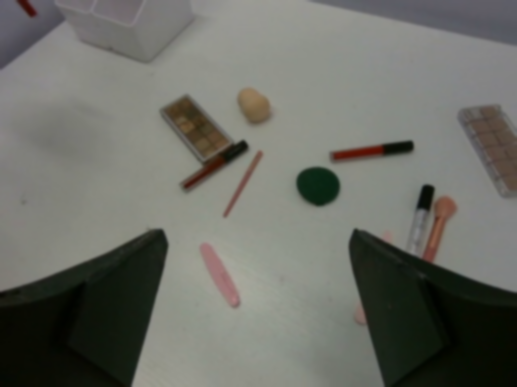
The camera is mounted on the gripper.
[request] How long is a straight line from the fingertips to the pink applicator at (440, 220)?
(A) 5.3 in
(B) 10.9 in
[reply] B
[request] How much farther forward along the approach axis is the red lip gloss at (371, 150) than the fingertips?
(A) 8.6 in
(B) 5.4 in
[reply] A
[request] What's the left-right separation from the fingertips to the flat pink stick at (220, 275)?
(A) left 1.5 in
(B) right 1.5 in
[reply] A
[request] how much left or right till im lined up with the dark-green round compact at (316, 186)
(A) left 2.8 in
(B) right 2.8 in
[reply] B
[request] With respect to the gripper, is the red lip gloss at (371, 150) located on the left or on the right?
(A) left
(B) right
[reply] B
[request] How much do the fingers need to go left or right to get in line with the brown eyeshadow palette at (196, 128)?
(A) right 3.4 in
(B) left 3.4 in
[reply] B
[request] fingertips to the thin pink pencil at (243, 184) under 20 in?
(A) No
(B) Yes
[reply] B
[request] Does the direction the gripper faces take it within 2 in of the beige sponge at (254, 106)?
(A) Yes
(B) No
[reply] B
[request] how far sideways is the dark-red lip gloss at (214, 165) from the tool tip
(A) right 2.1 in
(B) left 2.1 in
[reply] B
